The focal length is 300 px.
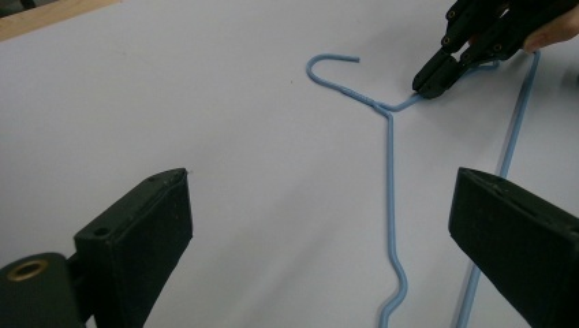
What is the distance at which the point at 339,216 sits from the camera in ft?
0.66

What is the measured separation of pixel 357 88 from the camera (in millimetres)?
282

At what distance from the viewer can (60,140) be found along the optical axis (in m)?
0.23

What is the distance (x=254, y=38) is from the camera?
321 millimetres

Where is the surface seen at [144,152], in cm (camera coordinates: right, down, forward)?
(-11.0, -0.8, 22.5)

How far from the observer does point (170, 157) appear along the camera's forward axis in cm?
22.3

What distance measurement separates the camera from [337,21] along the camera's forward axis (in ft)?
1.15

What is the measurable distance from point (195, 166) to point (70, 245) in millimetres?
91

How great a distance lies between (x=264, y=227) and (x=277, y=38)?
22.0 cm

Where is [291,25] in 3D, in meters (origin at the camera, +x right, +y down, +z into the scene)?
(0.004, -0.159, 0.340)

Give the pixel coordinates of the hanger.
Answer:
[391, 178]

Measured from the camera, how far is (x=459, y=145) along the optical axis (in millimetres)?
246

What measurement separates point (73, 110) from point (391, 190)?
26.6 centimetres

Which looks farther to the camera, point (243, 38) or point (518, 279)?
point (243, 38)

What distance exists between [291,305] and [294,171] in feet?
0.30

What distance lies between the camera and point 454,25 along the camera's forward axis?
0.26 meters

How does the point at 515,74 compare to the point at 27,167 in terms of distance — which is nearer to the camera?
the point at 27,167

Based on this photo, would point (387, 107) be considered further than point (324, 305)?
Yes
